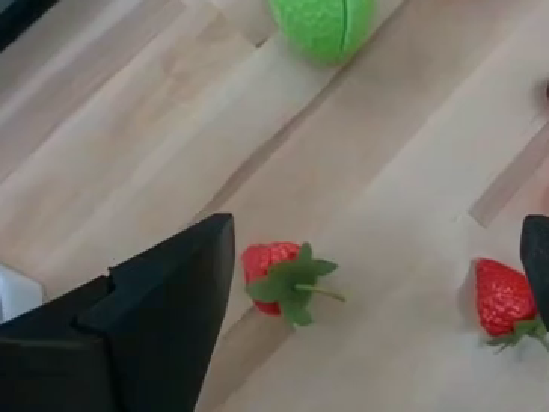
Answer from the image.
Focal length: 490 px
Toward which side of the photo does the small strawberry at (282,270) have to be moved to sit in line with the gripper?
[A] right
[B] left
[A]
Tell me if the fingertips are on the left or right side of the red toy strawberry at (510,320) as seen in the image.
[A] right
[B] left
[B]
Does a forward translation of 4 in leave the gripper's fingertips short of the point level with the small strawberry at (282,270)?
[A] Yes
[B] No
[B]
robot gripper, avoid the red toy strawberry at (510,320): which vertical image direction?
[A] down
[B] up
[B]
